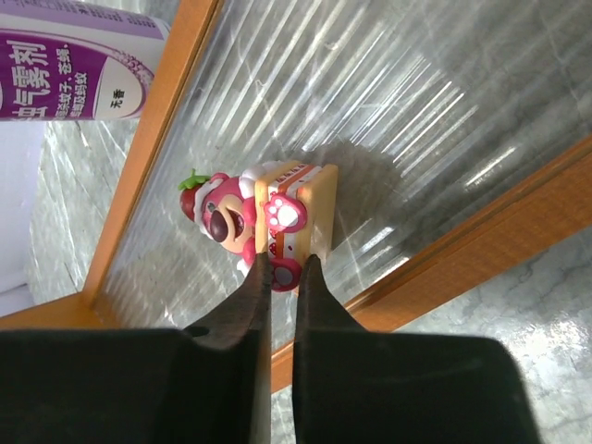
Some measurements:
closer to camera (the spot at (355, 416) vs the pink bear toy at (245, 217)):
The spot at (355, 416).
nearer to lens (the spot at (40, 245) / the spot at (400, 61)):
The spot at (400, 61).
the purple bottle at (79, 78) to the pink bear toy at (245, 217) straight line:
12.9 cm.
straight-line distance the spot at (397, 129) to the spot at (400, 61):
2.6 cm.
